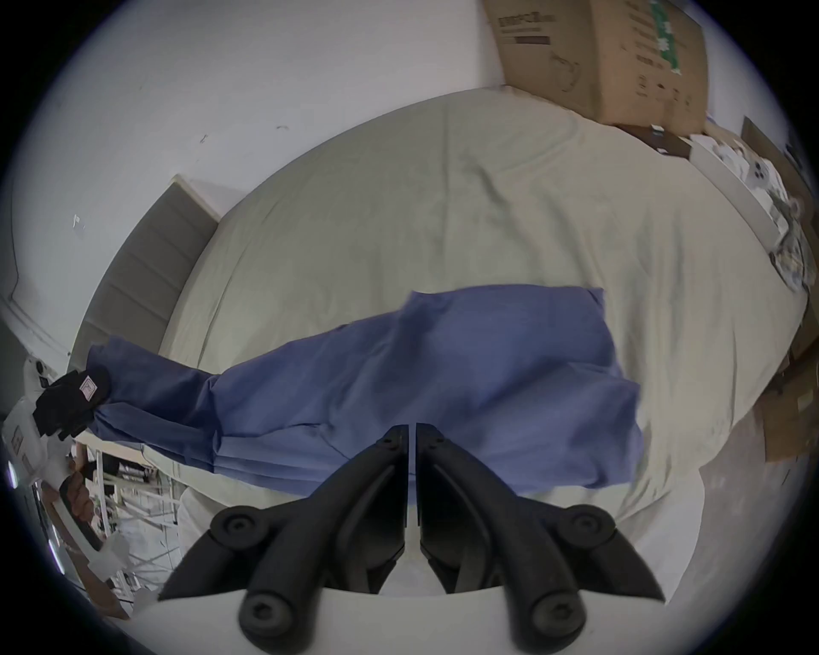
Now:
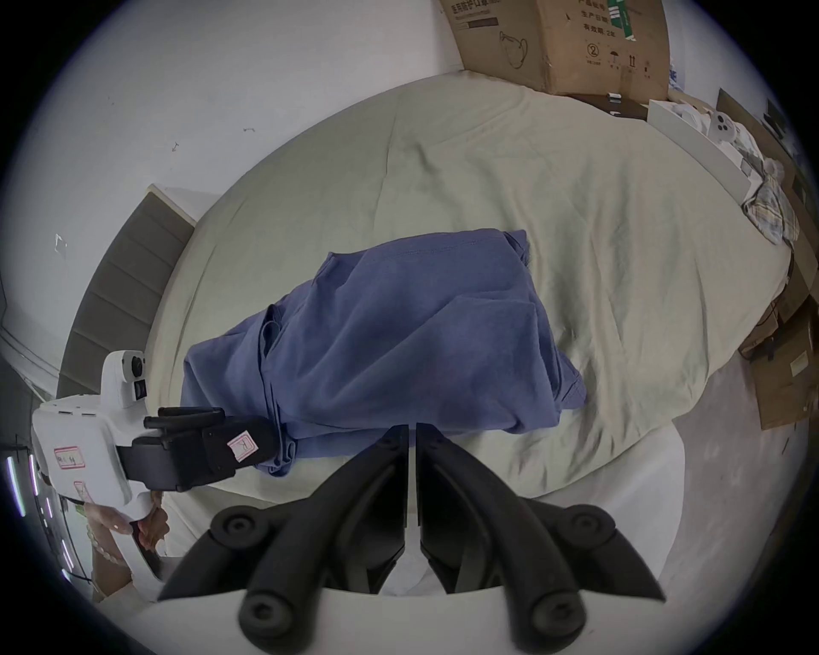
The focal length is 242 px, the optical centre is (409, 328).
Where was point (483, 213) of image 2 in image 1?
[560, 261]
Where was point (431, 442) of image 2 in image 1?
on the gripper
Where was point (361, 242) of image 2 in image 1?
[430, 274]
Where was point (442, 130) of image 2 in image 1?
[501, 155]
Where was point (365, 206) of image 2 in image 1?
[430, 231]
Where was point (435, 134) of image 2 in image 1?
[495, 158]
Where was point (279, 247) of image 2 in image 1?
[327, 262]
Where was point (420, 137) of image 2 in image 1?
[479, 159]
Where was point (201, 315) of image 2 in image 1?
[229, 323]
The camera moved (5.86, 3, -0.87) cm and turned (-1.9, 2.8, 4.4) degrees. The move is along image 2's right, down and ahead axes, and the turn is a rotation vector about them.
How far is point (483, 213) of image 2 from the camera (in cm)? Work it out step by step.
In image 1: (560, 261)
Lens distortion: too large to triangulate
Depth by eye ≈ 21.7 cm
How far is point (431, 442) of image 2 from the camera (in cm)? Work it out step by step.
In image 1: it moves with the camera, so can't triangulate
Depth by eye ≈ 8.6 cm
